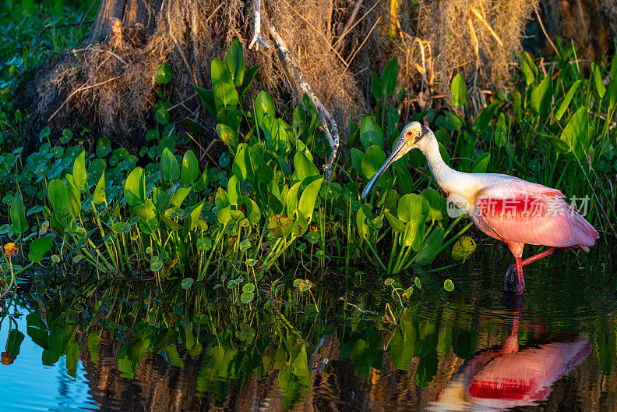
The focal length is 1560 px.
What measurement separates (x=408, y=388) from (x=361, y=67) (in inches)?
281

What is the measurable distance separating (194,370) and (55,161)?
5.40m

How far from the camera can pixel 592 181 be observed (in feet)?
38.5

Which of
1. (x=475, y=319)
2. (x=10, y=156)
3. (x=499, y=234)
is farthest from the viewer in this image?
(x=10, y=156)

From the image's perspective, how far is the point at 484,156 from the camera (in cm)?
1029

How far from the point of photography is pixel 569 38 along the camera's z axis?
17.6 metres

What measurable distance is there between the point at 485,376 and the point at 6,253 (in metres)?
3.37

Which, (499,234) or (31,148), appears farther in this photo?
(31,148)

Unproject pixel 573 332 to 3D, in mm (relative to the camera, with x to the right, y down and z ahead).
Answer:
(1358, 644, 8001)

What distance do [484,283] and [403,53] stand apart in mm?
4166

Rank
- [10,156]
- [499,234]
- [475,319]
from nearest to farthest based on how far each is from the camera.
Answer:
[475,319] < [499,234] < [10,156]

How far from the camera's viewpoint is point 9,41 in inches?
697

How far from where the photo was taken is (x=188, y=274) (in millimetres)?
9601

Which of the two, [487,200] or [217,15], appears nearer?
[487,200]

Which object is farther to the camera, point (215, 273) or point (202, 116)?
point (202, 116)

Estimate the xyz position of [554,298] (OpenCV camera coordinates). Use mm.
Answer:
(1456, 547, 9259)

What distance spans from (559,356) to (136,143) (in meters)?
6.37

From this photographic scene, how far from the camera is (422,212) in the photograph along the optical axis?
30.9ft

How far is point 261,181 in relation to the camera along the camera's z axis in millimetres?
9719

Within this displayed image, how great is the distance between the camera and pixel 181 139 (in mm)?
12781

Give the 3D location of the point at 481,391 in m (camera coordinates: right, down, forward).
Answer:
(0.75, 0.80, 6.73)

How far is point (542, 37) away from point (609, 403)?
1364 centimetres

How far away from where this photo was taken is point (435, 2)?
1346 centimetres
